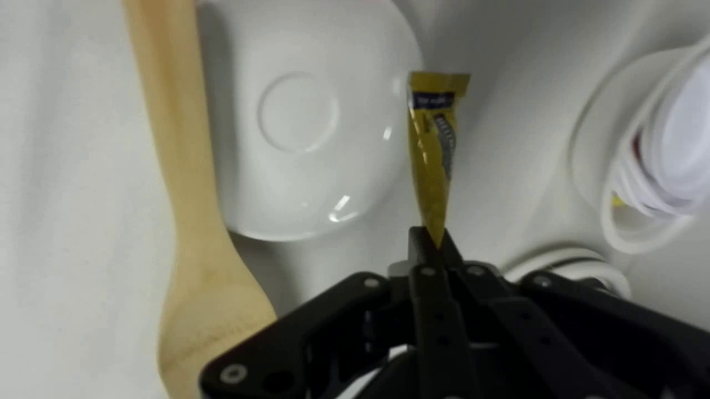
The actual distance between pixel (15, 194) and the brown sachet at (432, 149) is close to 16.4 cm.
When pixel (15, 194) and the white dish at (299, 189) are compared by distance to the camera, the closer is pixel (15, 194).
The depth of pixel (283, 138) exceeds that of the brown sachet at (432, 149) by 5.7 cm.
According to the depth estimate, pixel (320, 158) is 21.1 cm from the camera.
